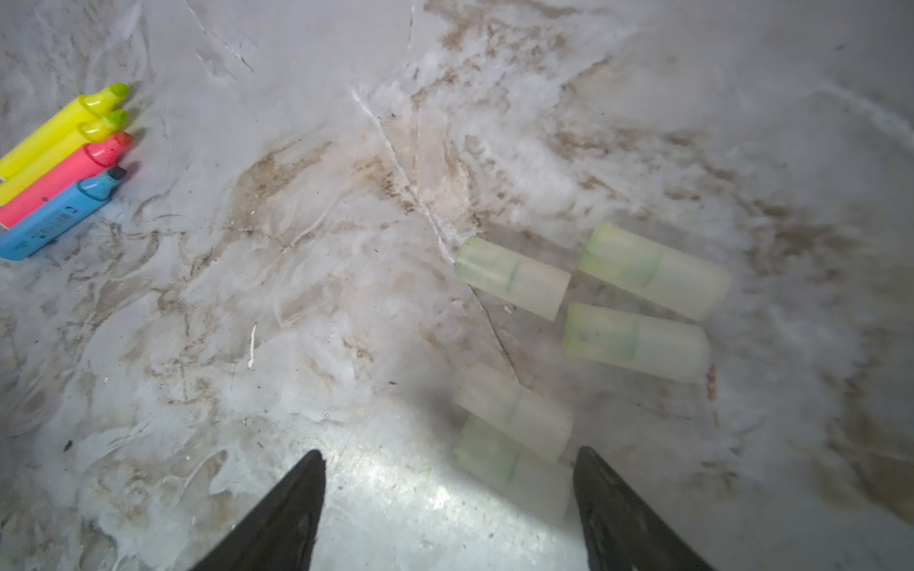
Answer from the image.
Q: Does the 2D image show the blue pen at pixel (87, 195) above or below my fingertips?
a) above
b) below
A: a
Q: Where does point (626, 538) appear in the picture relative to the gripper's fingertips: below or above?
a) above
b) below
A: b
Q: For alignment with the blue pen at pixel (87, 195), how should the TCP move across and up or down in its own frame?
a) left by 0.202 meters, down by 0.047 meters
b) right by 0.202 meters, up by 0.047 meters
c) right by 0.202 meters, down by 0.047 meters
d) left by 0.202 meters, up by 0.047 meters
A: d
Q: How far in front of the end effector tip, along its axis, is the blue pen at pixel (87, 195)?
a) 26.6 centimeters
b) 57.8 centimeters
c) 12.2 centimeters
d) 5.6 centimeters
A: c
